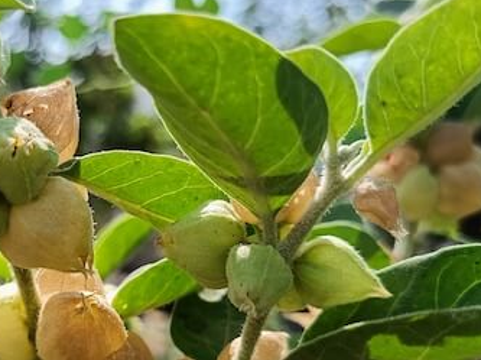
I need the actual distance from the tan colored husk at pixel 51,230 to the papery dried husk at pixel 78,331, not the on-screen one. Measure in centimeters. Answer in a sentence.
The distance from the tan colored husk at pixel 51,230 to the papery dried husk at pixel 78,331 is 2.9 cm.
How wide do my fingers need to spread to hold the tan colored husk at pixel 51,230 in centimeters? Answer in a sentence.
From the image, the width of the tan colored husk at pixel 51,230 is estimated at 1.6 cm.
What distance is the papery dried husk at pixel 78,331 from the camera at in centimeters? Answer in a sentence.
The camera sees the papery dried husk at pixel 78,331 at a depth of 28.5 cm.
